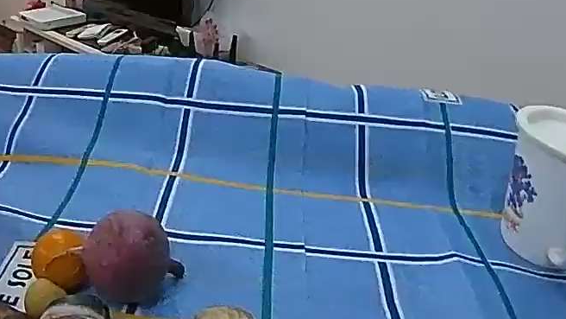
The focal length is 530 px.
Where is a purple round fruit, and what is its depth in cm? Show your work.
Pixel: (128, 261)
Opposite edges: (108, 215), (149, 302)
Apparent size = √((149 - 108)² + (302 - 215)²) = 96 px
Physical size ≈ 5.4 cm
Distance = focal length · physical size / apparent size = 530 · 5.4 / 96 = 29.8 cm
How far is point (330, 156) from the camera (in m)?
0.444
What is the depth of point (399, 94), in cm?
46.8
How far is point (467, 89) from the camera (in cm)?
133.5
